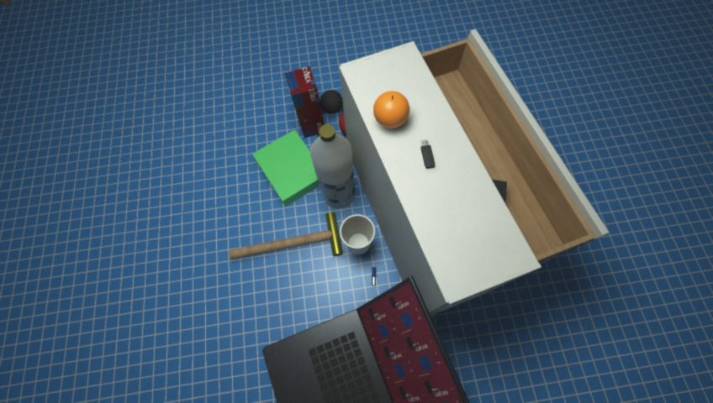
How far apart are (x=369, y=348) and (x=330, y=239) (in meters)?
0.271

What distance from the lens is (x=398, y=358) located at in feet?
2.548

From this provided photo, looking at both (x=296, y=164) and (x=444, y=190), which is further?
(x=296, y=164)

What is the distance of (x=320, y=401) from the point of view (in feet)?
2.673

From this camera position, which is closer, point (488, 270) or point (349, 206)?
point (488, 270)

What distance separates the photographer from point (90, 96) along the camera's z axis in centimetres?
114.6

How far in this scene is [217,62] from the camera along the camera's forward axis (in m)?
1.180

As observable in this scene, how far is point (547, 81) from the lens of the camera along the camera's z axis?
111.7 centimetres

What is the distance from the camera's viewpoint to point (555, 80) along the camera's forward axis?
43.99 inches

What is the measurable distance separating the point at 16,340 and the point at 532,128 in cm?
123.7

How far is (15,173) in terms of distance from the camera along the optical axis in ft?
3.466

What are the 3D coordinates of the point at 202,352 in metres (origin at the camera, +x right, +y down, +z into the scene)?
(-0.358, 0.350, 0.870)

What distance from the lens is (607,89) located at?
1100mm

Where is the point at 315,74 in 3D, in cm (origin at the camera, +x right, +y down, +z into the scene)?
(-12.5, -39.1, 115.2)

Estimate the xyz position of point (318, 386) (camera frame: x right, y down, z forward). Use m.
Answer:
(-0.084, 0.408, 0.826)

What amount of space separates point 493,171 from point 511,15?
74.5 centimetres

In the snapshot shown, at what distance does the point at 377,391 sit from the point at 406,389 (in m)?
0.082

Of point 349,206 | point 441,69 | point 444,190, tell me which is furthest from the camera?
point 349,206

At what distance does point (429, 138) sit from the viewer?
663mm

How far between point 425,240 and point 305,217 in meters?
0.457

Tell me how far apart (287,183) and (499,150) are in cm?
51.8

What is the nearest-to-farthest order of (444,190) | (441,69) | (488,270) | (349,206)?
(488,270) → (444,190) → (441,69) → (349,206)
